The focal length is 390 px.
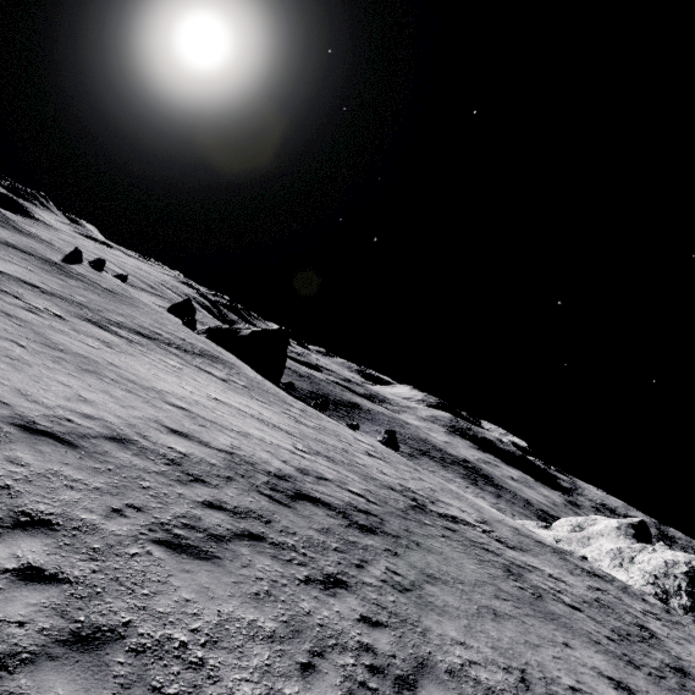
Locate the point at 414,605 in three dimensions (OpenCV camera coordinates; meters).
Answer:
(1.56, 6.10, 9.28)

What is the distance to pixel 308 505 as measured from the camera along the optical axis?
38.7 feet

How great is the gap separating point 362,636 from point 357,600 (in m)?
1.08

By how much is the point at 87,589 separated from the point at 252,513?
4.60 metres

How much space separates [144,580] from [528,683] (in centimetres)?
840

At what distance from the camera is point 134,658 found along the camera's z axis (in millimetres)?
4495

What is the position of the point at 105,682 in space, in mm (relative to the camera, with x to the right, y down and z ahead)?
(-2594, 3588, 4089)

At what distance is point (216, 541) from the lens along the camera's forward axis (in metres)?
7.56

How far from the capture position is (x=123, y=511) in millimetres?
6958

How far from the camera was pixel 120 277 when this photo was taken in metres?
59.5

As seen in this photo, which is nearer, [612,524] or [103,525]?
[103,525]

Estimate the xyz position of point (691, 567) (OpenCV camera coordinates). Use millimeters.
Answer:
(25752, 16552, 30221)

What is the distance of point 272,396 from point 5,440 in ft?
66.2

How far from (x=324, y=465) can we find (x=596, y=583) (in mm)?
17136

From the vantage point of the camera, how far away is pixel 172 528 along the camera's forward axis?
723 centimetres

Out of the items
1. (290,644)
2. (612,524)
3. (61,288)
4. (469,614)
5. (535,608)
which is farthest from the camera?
(612,524)

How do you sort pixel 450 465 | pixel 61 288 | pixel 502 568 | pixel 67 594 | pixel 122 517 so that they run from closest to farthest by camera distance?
pixel 67 594 → pixel 122 517 → pixel 502 568 → pixel 61 288 → pixel 450 465

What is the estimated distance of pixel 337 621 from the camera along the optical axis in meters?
7.18

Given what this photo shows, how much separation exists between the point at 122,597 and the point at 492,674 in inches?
297

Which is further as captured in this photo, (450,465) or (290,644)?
(450,465)

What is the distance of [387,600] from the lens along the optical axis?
8846mm

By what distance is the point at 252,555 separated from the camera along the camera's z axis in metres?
7.76

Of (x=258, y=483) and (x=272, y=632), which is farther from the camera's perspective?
(x=258, y=483)
